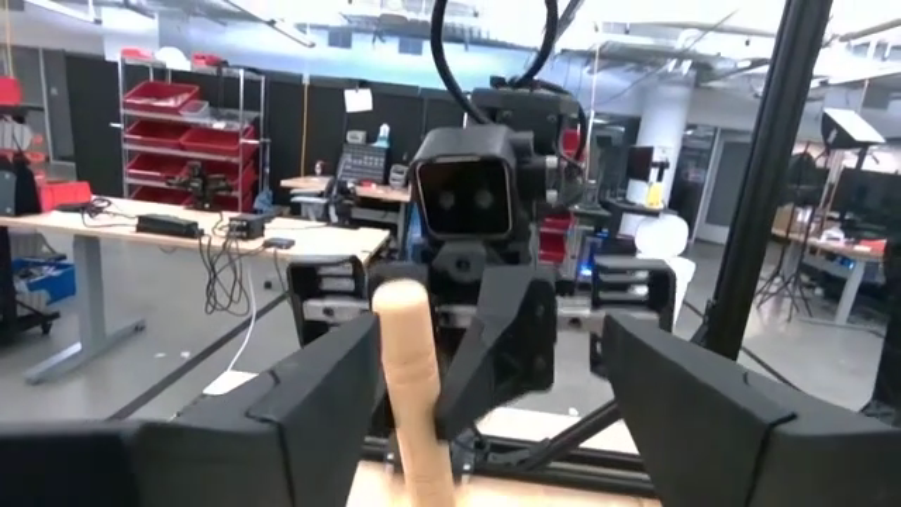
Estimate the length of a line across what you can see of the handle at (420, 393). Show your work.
True size ~ 1.5 cm
Opposite edges: (391, 398), (440, 391)
Size in pixels = sqrt((440 - 391)**2 + (398 - 391)**2) = 49 px
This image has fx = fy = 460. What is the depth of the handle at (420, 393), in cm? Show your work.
Depth = focal length * true size / size in pixels = 460 * 1.5 / 49 = 14.1 cm
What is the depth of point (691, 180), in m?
4.878
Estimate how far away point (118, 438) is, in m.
0.036
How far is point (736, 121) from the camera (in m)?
4.803
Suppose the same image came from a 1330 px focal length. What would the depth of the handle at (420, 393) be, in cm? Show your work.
Depth = focal length * true size / size in pixels = 1330 * 1.5 / 49 = 40.7 cm
